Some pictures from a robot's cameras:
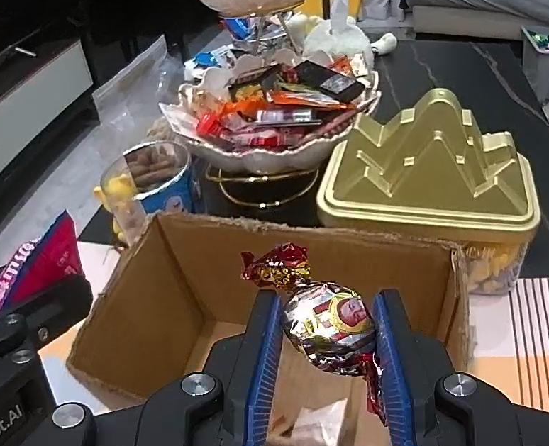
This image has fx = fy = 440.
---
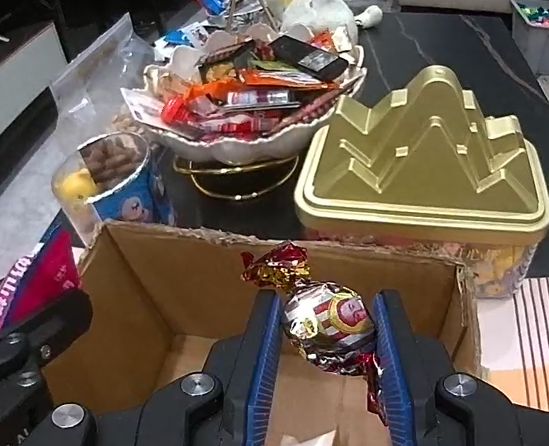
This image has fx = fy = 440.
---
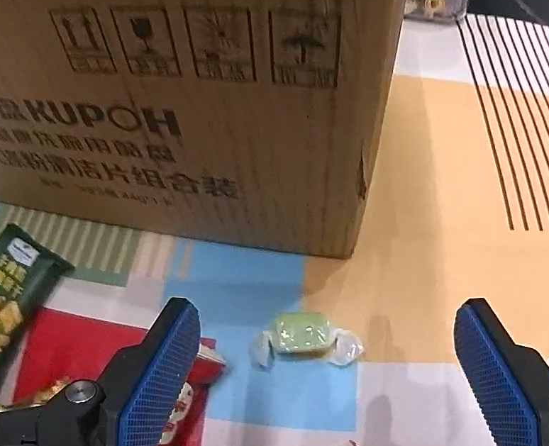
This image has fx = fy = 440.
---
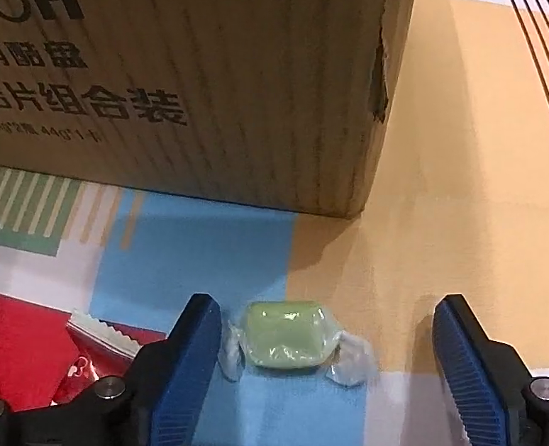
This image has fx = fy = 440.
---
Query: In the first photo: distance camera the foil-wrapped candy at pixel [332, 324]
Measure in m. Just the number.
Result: 0.111
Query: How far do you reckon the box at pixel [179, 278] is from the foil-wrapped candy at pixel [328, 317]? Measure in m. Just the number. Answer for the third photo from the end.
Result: 0.205
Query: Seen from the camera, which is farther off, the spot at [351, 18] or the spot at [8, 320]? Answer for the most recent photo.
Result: spot at [8, 320]
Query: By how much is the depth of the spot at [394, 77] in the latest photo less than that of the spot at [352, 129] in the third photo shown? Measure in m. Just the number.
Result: 0.037
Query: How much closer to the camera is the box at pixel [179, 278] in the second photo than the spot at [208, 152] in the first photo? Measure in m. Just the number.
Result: 0.179
